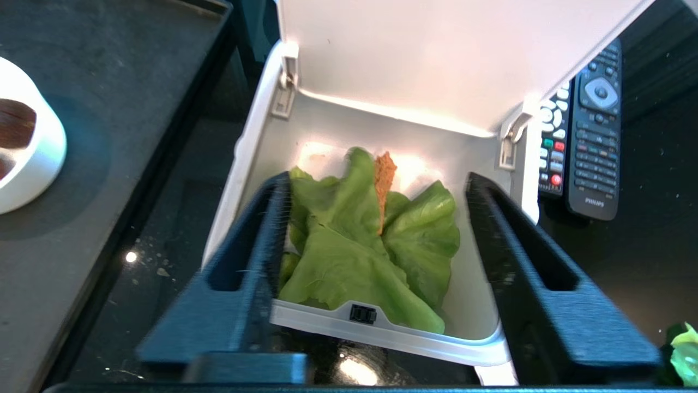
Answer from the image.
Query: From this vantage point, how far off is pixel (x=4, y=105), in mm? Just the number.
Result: 253
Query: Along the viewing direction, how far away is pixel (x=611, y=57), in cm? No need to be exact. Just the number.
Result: 35
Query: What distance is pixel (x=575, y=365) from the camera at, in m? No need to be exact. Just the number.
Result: 0.07
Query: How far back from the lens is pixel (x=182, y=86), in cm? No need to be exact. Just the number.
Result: 31
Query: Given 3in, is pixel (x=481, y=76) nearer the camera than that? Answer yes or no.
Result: No.
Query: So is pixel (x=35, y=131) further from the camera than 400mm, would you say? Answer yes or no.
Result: No.
